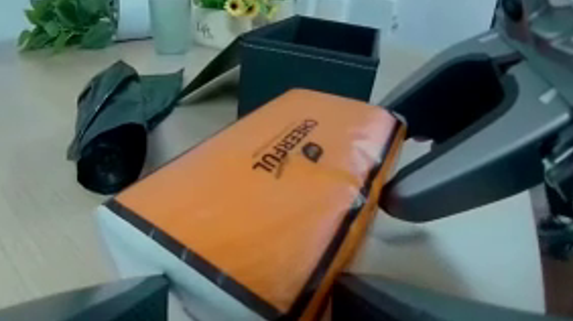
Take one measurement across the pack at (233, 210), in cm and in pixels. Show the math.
True size ≈ 7.1 cm
Edges: (157, 171), (343, 268)
Size in the image = √((343 − 157)² + (268 − 171)²) = 210 px
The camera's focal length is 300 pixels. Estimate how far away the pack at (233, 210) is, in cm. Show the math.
Depth = focal length × true size / size in the image = 300 × 7.1 / 210 = 10.1 cm
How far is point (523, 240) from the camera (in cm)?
18.9
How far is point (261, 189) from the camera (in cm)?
10.3
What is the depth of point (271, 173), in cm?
10.8
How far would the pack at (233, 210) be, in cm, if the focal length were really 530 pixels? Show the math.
Depth = focal length × true size / size in the image = 530 × 7.1 / 210 = 17.9 cm
